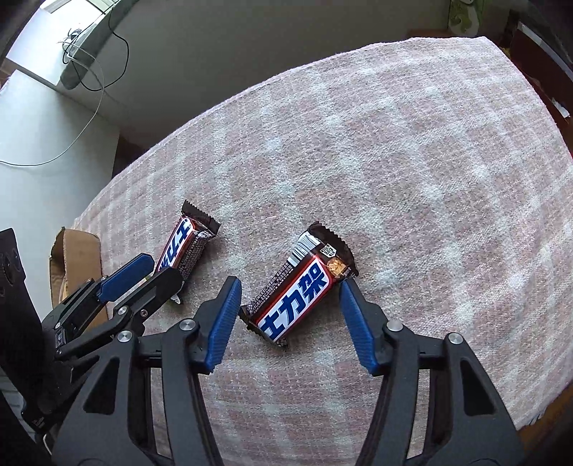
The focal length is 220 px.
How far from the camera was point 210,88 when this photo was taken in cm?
50.3

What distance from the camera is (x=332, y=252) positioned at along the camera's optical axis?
120 mm

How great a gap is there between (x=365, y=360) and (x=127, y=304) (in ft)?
0.419

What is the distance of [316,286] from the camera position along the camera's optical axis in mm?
114

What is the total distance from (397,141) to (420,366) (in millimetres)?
133

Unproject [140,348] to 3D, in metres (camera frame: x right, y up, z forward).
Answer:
(-0.057, -0.047, 0.062)

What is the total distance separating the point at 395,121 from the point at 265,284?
146mm

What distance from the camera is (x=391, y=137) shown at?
0.427 feet

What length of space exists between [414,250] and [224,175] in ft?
0.485

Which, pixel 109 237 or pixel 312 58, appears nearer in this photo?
pixel 109 237

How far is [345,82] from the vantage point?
0.148m

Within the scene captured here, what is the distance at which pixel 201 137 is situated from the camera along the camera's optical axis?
187 millimetres

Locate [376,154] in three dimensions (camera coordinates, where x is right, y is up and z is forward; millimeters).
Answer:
(59, 48, 133)

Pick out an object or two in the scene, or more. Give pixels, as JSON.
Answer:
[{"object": "box", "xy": [72, 251]}]

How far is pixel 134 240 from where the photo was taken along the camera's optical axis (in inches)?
7.76

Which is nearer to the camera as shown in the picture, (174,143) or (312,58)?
(174,143)

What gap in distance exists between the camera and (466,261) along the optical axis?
0.102m

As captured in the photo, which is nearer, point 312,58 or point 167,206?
point 167,206
